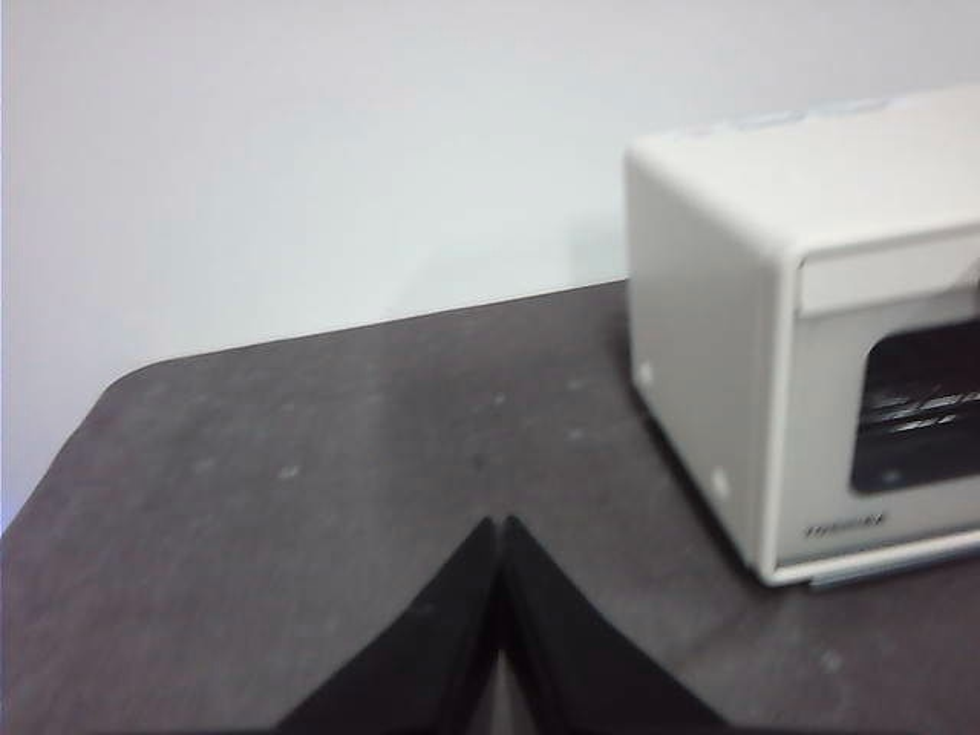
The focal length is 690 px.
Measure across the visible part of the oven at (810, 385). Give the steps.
Real span: about 26.5 cm
Opposite edges: (801, 118), (817, 585)
Span in the image = sqrt((817 - 801)^2 + (585 - 118)^2) = 467 px
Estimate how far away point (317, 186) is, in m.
0.67
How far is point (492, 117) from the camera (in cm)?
66.7
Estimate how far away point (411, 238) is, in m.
0.71
